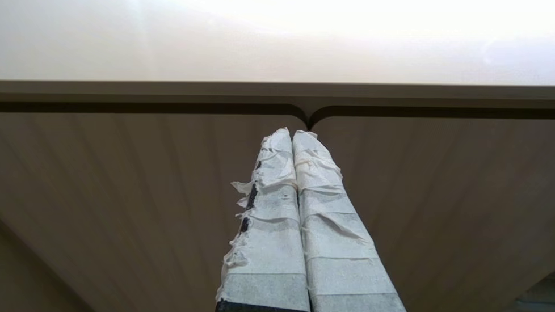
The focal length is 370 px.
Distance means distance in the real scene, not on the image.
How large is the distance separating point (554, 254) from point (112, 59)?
22.59 inches

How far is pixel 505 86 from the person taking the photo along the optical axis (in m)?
0.299

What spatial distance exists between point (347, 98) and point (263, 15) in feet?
0.396

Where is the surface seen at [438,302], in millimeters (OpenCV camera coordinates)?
(266, 242, 611)

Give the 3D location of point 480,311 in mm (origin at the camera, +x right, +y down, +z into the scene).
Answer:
(352, 270, 642)

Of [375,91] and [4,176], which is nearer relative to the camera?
[375,91]

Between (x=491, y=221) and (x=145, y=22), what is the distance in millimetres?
433

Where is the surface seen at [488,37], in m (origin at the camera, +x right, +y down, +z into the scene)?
(0.188, -0.106, 0.339)

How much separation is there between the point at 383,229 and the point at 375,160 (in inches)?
5.01

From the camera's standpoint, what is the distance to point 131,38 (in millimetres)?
334

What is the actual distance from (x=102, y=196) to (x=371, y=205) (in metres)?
0.303

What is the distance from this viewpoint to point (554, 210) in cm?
41.6

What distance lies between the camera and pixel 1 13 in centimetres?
36.6

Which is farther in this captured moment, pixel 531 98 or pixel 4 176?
pixel 4 176

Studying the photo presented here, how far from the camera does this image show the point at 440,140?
1.107 feet

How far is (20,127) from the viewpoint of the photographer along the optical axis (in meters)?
0.333

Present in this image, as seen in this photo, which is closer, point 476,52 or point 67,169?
point 476,52

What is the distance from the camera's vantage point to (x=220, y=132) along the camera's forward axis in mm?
335

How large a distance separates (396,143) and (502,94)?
0.294ft

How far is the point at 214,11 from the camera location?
1.190 feet

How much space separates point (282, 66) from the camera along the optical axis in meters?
0.309
